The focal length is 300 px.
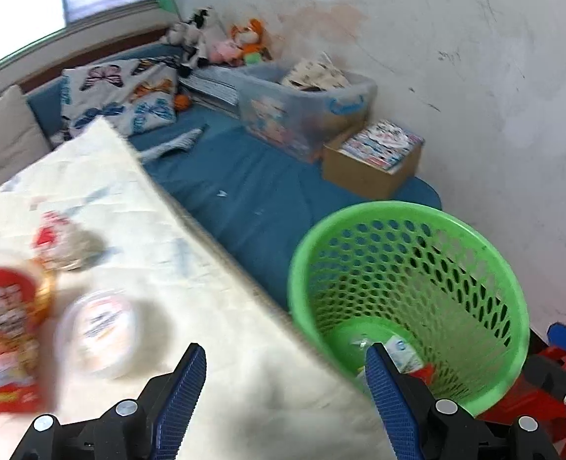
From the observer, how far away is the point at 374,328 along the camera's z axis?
0.493 metres

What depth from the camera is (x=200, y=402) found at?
6.59 inches

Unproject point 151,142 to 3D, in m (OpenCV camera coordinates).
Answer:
(-0.523, -0.367, 1.114)

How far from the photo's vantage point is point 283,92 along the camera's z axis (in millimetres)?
814

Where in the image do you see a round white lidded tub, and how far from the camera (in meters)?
(104, 330), 0.177 meters

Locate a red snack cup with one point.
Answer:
[1,330]

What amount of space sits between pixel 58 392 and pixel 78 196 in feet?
0.863

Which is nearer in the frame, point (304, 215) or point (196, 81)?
point (304, 215)

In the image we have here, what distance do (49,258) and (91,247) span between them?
5.6 centimetres

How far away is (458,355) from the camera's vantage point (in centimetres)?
34.5

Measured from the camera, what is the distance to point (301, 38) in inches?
40.32

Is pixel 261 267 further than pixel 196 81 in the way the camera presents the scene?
No

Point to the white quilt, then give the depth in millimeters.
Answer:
[235,428], 156 millimeters

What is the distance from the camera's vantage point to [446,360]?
37.0 cm

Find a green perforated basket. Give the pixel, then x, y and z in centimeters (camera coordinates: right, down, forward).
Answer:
(401,208), at (15.0, -3.1, 36.4)

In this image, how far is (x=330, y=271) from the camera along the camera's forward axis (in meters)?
0.376

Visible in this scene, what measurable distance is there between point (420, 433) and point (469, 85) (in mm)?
879

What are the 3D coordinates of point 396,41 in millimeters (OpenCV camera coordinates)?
(336, -587, 753)

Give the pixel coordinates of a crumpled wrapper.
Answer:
[62,246]

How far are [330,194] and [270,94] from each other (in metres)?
0.368

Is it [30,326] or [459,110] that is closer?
[30,326]

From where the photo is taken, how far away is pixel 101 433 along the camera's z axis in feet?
0.174
